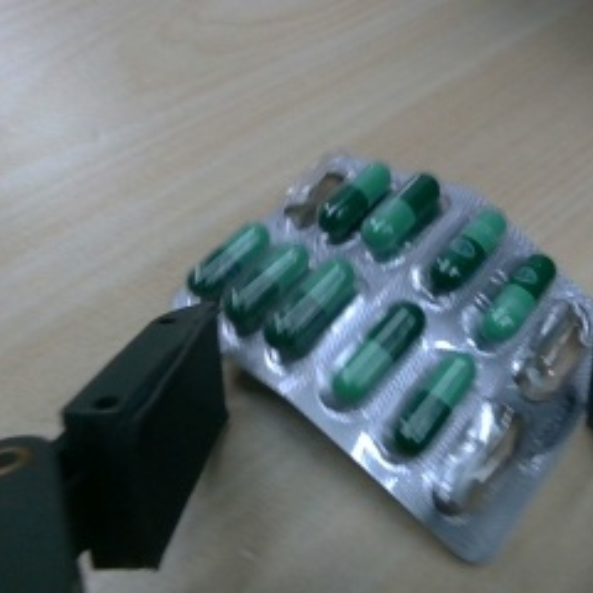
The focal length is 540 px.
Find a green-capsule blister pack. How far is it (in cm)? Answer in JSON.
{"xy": [408, 319], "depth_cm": 10.6}
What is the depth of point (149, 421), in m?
0.06
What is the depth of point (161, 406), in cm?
6.8
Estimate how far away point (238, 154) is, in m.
0.14
